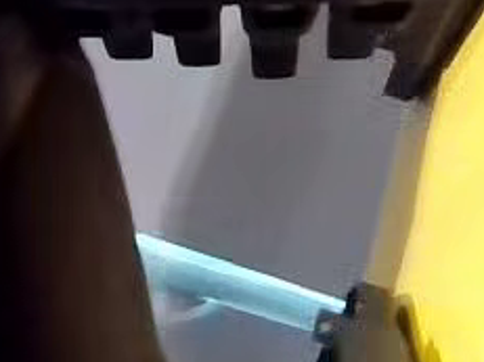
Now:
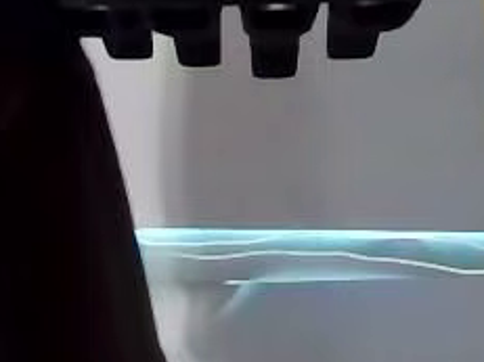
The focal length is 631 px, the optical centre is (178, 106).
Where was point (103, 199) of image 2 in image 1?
on the gripper
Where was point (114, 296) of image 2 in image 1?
on the gripper
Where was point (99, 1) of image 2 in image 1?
on the gripper
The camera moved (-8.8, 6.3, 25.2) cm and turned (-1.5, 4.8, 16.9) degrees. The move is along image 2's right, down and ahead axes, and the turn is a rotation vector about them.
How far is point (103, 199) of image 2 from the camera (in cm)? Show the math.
In image 1: it moves with the camera, so can't triangulate
Depth by eye ≈ 6.4 cm
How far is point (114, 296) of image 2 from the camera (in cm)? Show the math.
In image 1: it moves with the camera, so can't triangulate
Depth by eye ≈ 6.6 cm
